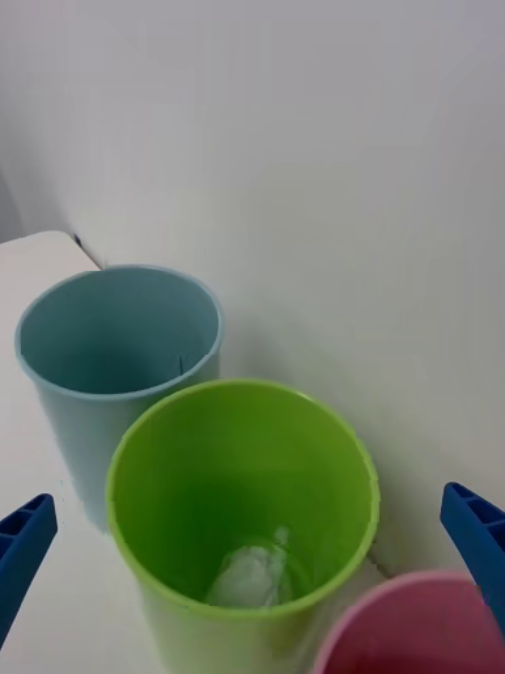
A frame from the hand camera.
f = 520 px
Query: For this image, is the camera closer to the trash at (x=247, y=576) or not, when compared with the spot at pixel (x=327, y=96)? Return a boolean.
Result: False
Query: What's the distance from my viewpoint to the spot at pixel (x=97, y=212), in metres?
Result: 0.803 m
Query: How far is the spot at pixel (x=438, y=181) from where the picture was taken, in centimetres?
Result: 30.8 cm
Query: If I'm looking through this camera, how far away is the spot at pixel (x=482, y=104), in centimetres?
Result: 27.1 cm
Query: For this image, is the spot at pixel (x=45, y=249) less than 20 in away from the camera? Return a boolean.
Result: False
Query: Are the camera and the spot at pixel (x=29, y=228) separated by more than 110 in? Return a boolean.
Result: False
